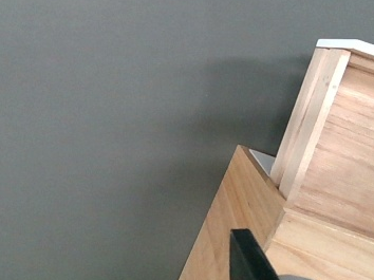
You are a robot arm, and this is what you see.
**Question:** Quick sanity check: is the drawer near (367, 150) closer than 90 centimetres to the end effector tips? Return a boolean.
**Answer:** true

